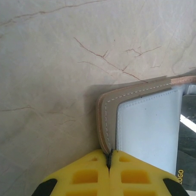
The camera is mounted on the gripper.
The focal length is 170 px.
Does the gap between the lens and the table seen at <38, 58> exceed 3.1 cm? yes
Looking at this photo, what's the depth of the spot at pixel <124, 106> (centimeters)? 9 cm
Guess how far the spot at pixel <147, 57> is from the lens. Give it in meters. 0.09 m
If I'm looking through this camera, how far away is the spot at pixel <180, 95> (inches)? 4 in
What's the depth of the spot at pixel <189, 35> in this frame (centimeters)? 11 cm
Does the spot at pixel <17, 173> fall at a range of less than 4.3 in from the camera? yes
